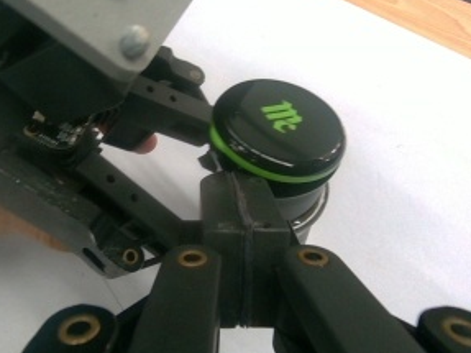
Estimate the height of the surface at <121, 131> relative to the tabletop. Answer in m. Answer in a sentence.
Its height is 0.072 m.
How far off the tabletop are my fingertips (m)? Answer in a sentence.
I'd estimate 0.094 m.
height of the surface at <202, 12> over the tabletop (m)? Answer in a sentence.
Its height is 0.000 m.
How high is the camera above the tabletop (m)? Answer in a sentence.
The camera is at 0.193 m.
